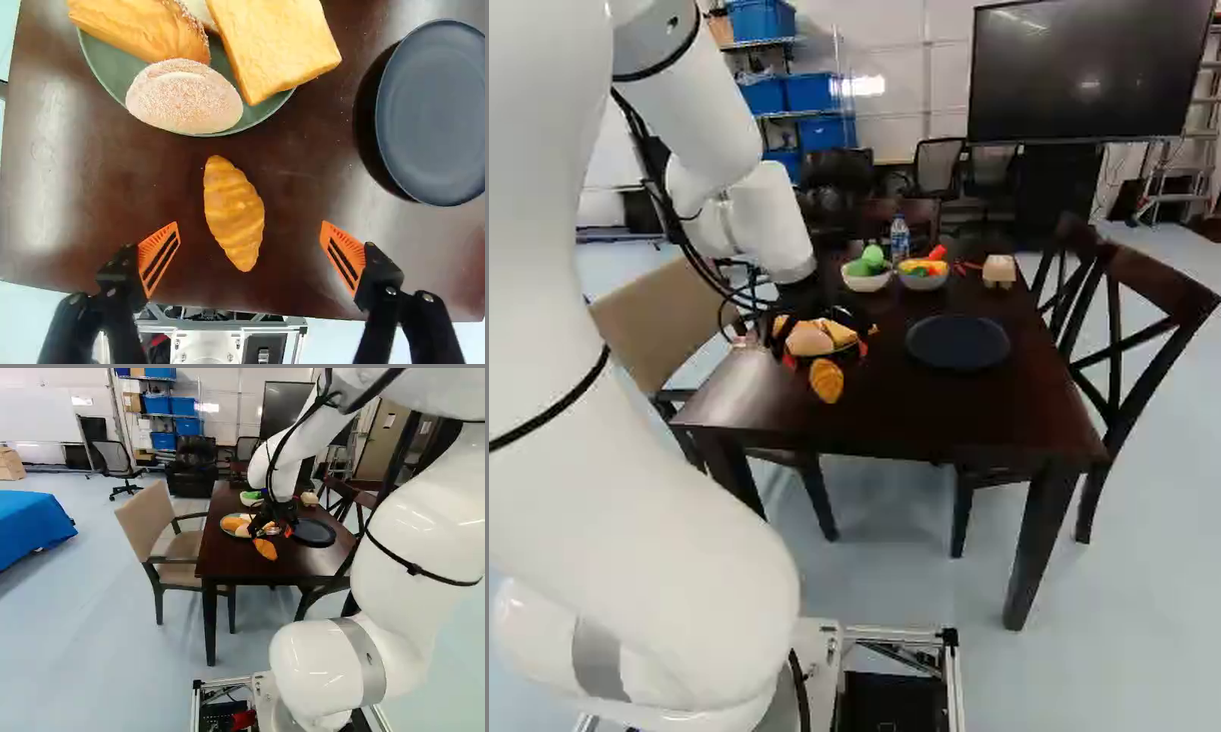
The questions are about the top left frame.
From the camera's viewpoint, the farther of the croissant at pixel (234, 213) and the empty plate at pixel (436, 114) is the empty plate.
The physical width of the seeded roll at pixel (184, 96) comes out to 0.064 m.
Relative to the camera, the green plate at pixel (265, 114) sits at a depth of 0.214 m.
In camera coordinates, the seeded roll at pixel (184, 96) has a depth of 0.156 m.
